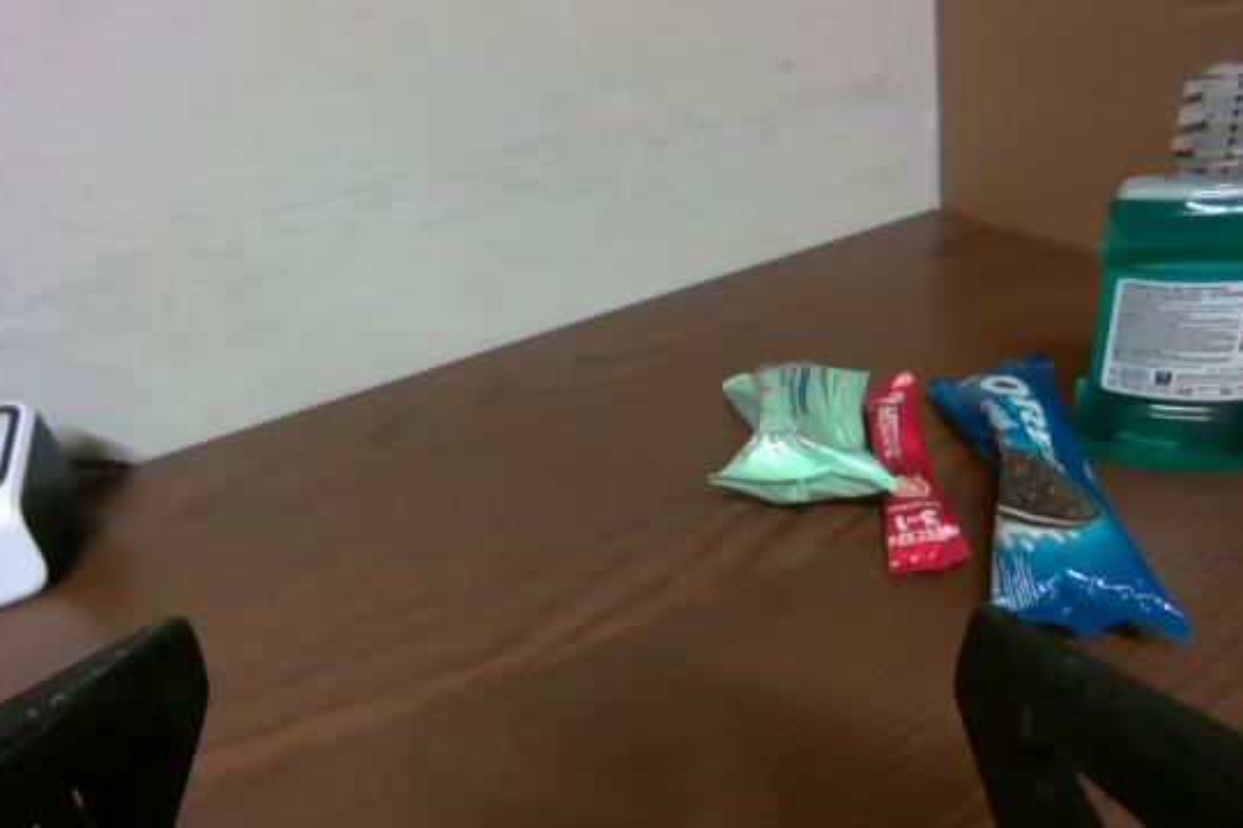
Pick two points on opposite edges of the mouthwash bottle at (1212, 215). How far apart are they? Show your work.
Physical size ≈ 17.4 cm
Opposite edges: (1170, 468), (1239, 63)
Apparent size = √((1239 − 1170)² + (468 − 63)²) = 411 px
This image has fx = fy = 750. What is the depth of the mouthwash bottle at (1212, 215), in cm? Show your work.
Distance = focal length × physical size ÷ apparent size = 750 × 17.4 ÷ 411 = 31.8 cm
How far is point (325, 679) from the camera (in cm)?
34.5
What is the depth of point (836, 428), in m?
0.386
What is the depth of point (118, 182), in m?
0.501
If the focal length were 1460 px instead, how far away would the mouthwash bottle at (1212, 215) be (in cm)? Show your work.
Distance = focal length × physical size ÷ apparent size = 1460 × 17.4 ÷ 411 = 61.8 cm
